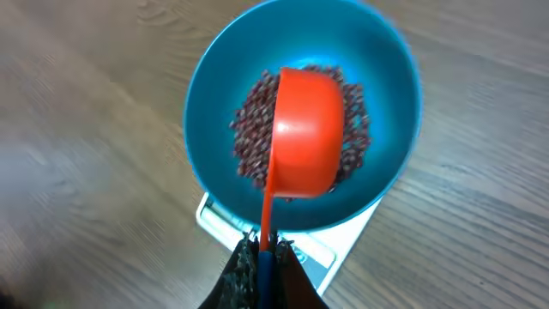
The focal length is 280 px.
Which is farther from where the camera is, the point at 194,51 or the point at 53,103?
the point at 53,103

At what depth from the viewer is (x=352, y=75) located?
0.235m

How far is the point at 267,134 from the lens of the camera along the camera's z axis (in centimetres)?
24.6

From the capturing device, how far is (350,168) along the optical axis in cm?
22.8

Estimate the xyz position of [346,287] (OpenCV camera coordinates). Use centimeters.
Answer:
(7.0, 12.5, 25.8)

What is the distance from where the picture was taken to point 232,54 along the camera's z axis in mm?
231

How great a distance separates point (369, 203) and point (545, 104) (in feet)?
0.616

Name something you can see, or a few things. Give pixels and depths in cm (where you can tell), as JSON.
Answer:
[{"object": "bowl", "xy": [206, 102], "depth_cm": 23.2}, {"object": "beans", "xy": [356, 129], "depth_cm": 22.9}, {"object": "orange-red scoop", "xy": [305, 129]}]

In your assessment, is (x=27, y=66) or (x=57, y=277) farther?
(x=27, y=66)

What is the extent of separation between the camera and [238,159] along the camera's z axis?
0.246m

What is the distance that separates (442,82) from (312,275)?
211 millimetres

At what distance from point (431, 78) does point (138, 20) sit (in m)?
0.385

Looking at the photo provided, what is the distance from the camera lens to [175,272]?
0.322 meters

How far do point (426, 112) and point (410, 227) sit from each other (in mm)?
105

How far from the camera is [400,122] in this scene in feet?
0.619

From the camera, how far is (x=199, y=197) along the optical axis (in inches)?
12.75

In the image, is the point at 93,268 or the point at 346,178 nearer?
the point at 346,178

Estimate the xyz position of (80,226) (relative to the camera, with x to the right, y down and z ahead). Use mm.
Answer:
(-267, 102, 384)
